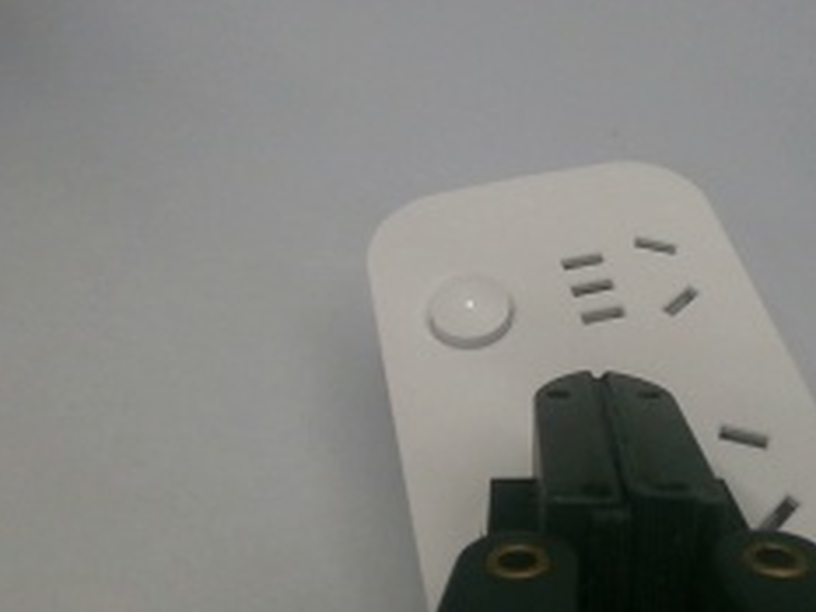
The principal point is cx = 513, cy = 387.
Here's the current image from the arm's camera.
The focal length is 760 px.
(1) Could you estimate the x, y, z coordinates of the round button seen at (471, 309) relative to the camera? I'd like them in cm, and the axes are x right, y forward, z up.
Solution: (-0.8, 13.6, 1.4)
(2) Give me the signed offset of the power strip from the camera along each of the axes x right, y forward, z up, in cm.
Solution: (0.6, 14.3, 2.1)
